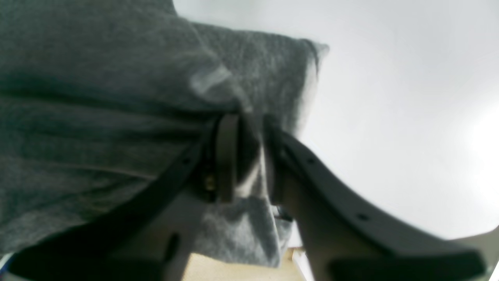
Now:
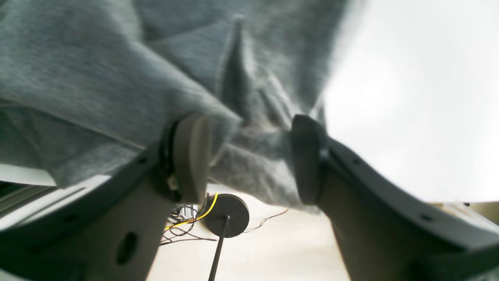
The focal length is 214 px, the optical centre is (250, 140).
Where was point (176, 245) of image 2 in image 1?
hidden
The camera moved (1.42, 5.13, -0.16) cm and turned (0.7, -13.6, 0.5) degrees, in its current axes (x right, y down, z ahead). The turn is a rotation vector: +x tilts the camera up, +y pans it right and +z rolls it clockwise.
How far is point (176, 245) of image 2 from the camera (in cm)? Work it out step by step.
In image 1: hidden, so can't triangulate
Estimated depth ≈ 112.2 cm
